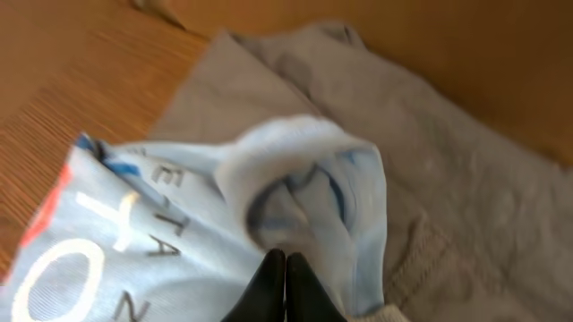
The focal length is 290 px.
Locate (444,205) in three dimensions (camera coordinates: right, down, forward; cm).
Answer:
(7.3, 2.0, 13.4)

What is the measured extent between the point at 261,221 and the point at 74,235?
88 millimetres

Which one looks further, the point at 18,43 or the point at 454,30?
the point at 18,43

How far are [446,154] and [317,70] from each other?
81 mm

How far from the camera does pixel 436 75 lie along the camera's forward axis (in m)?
0.16

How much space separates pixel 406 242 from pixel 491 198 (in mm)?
45

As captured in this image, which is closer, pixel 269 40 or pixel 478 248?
pixel 478 248

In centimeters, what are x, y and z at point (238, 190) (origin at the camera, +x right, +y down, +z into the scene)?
(-2.1, 1.2, 12.4)

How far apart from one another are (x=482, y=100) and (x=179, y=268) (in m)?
0.17

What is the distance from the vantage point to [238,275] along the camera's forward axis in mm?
116

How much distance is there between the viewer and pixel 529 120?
0.14 metres

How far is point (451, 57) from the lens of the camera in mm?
145

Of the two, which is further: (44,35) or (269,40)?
(44,35)

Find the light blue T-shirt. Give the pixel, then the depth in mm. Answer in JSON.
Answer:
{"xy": [170, 223], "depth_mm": 126}

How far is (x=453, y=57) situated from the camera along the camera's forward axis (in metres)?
0.14

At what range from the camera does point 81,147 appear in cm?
15.8

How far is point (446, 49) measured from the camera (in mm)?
142

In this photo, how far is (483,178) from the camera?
0.447 ft
